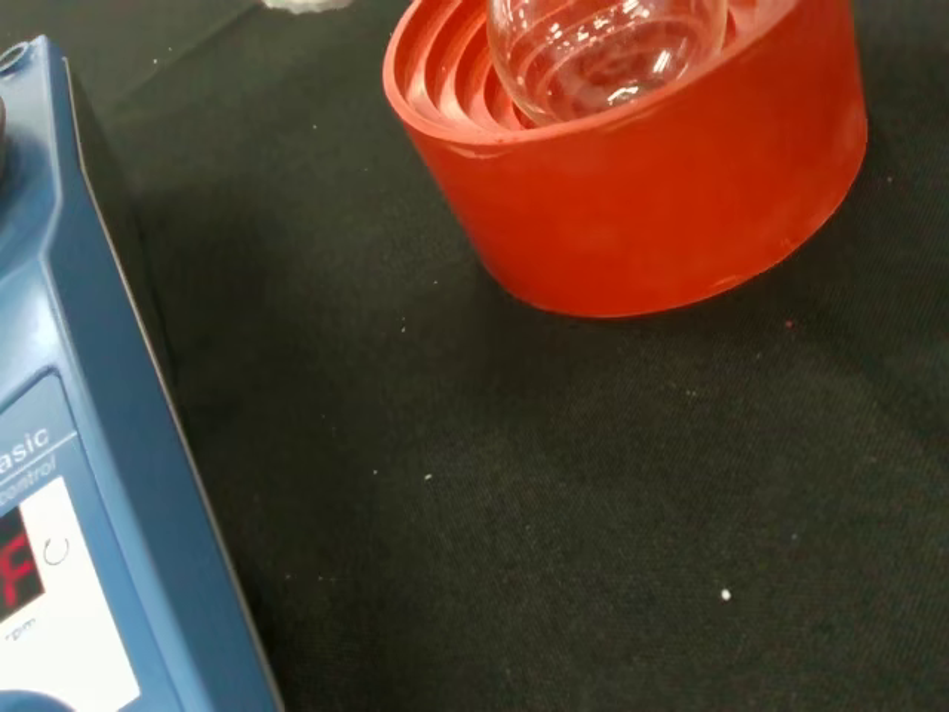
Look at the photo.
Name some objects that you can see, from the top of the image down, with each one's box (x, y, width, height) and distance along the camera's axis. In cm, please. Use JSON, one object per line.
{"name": "red flask stand", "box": [384, 0, 483, 317], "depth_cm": 16.5}
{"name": "round glass flask", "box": [488, 0, 240, 125], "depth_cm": 19.2}

